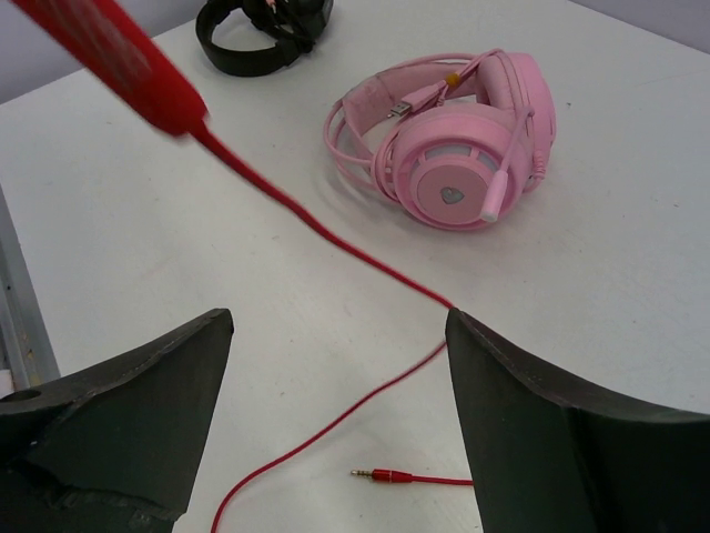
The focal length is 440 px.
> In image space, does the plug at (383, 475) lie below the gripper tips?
Yes.
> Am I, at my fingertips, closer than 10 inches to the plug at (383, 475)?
Yes.
